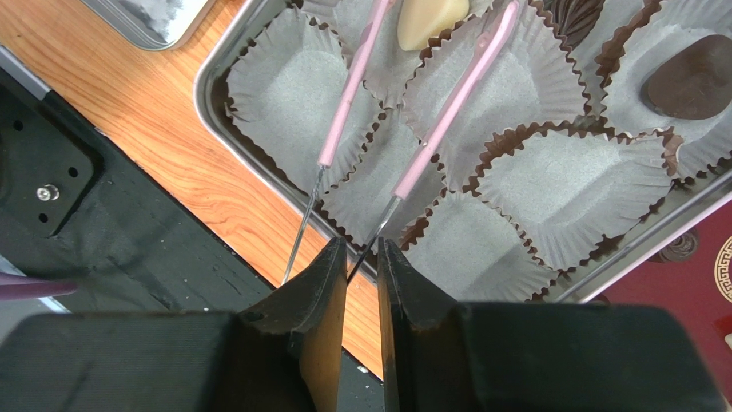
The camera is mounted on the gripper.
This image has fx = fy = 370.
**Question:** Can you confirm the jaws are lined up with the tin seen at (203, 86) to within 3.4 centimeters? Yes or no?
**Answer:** No

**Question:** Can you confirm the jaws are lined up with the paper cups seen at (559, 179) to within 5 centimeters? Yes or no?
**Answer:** No

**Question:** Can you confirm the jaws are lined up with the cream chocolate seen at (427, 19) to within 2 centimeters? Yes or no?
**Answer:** No

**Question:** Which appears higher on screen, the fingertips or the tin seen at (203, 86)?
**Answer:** The tin seen at (203, 86)

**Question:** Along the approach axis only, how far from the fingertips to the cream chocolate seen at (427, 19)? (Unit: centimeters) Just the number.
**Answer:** 8.0

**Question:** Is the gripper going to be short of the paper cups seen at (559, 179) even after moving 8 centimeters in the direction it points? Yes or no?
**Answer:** No

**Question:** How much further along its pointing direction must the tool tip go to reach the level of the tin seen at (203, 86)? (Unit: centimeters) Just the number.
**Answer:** 5.9

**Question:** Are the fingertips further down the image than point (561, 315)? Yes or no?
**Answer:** No

